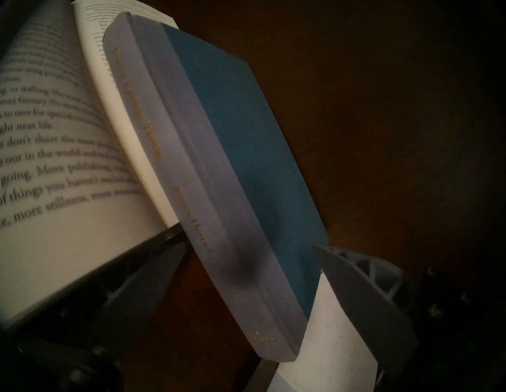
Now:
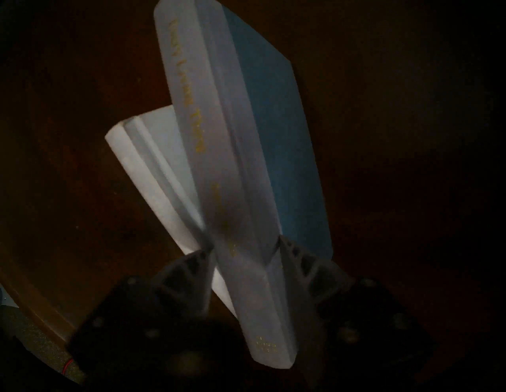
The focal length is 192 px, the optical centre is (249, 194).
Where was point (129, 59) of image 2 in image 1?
[237, 346]
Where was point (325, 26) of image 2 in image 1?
[380, 215]
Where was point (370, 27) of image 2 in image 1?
[424, 214]
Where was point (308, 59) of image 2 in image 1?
[364, 241]
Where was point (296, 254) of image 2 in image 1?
on the gripper
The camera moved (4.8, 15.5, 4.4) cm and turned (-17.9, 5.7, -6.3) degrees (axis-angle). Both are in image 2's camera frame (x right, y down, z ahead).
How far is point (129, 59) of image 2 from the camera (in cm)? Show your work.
Same point in image 1: (237, 346)
Lens distortion: too large to triangulate
Depth ~ 11.0 cm
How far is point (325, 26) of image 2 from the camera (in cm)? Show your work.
Same point in image 1: (380, 215)
Lens distortion: too large to triangulate
Depth ~ 17.8 cm
